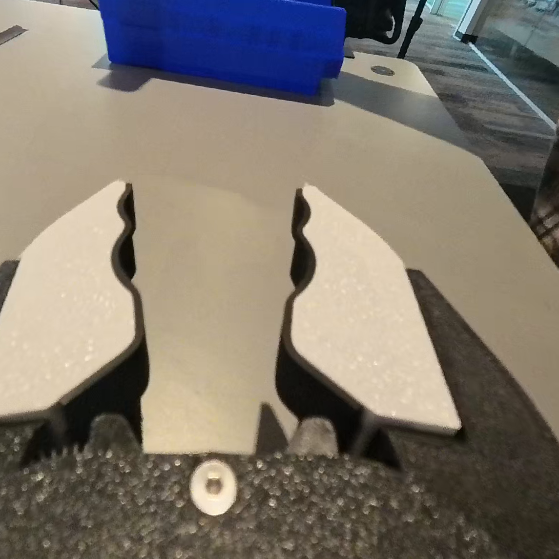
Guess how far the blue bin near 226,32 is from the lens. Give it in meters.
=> About 0.401 meters.
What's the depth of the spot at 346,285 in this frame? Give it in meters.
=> About 0.091 meters.
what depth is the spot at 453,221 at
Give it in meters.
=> Looks like 0.344 meters.
